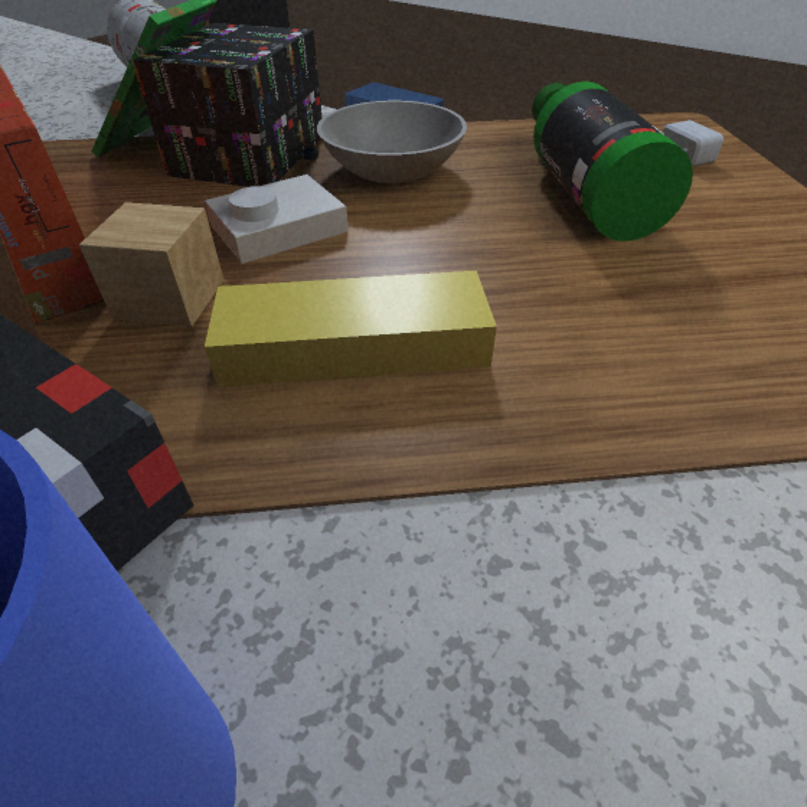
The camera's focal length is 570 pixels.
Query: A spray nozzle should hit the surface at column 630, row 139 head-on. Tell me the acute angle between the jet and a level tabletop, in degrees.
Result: 71°
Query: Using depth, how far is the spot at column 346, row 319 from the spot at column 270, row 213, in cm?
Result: 11.7 cm
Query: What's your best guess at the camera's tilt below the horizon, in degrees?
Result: 45°
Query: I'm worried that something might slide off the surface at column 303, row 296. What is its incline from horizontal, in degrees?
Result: 0°
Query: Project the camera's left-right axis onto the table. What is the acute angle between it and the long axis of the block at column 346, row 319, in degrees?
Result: 6°
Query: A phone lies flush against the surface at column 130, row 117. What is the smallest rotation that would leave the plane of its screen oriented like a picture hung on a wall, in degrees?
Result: 43°
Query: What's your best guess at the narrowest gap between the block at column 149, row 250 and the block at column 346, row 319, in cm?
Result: 1.8 cm
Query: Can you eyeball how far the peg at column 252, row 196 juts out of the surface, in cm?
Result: 0.9 cm
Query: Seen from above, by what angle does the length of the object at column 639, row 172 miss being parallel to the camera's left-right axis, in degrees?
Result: 81°
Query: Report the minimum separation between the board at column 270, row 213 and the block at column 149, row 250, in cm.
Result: 1.8 cm
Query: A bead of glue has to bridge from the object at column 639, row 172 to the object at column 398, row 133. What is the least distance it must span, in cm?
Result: 4.6 cm
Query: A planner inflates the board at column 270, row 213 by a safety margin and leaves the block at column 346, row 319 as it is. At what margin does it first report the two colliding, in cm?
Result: 5.8 cm
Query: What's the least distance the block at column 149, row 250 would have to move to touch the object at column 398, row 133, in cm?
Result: 11.8 cm
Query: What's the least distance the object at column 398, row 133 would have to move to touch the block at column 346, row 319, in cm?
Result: 12.4 cm
